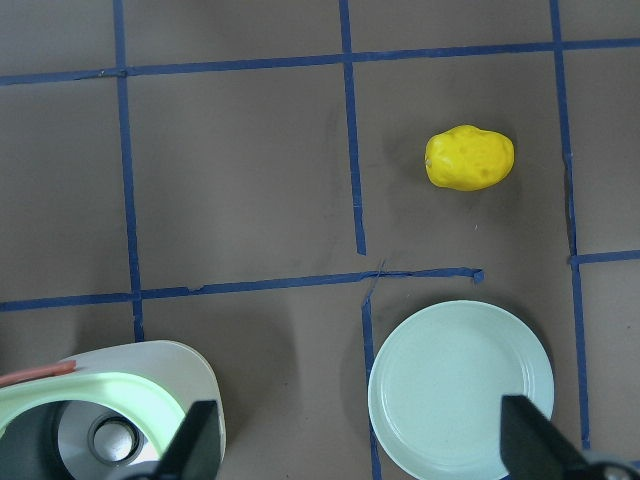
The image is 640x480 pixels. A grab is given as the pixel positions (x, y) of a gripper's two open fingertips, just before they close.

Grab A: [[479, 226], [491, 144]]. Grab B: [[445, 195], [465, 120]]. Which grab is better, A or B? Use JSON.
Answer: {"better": "B", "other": "finger_hits_object"}

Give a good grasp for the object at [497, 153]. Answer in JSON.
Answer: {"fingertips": [[455, 199], [474, 121]]}

